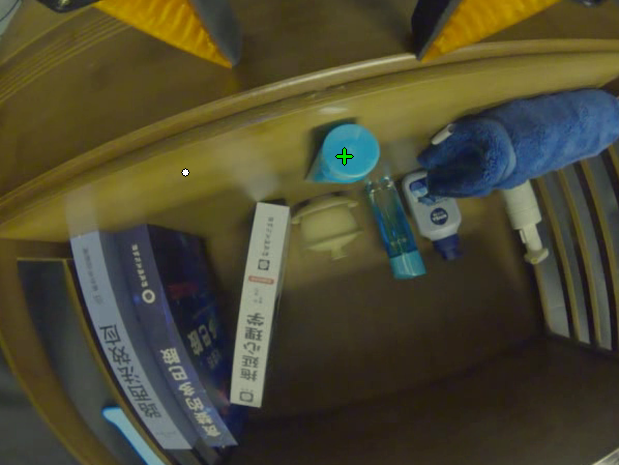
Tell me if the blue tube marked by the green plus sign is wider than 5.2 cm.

No.

